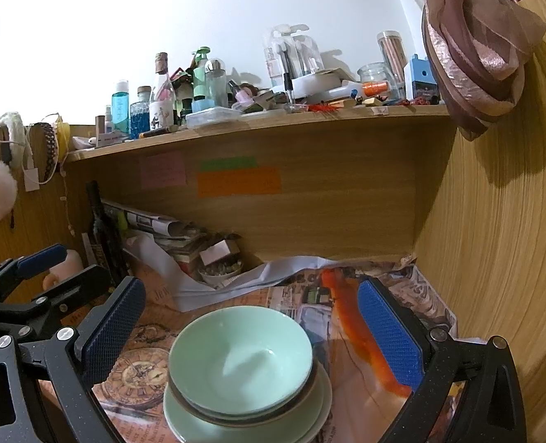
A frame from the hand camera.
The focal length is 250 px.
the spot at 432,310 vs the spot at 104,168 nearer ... spot at 432,310
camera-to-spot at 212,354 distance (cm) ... 26.8
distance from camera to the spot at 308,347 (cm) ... 23.6
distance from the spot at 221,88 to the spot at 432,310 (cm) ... 58.5
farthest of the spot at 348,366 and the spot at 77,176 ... spot at 77,176
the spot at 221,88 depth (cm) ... 43.3
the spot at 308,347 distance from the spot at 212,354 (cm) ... 11.6
